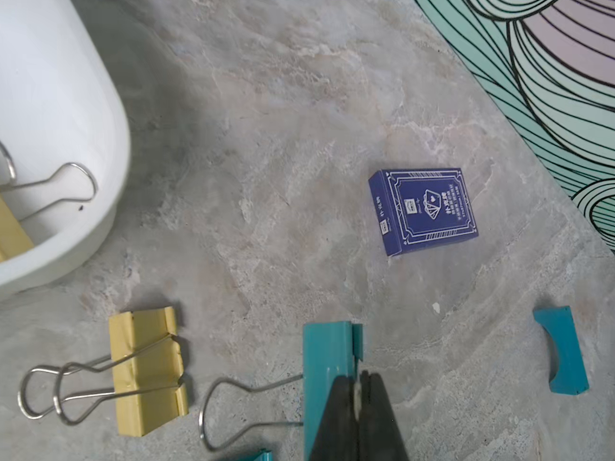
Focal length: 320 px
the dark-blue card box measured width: 6.2 centimetres.
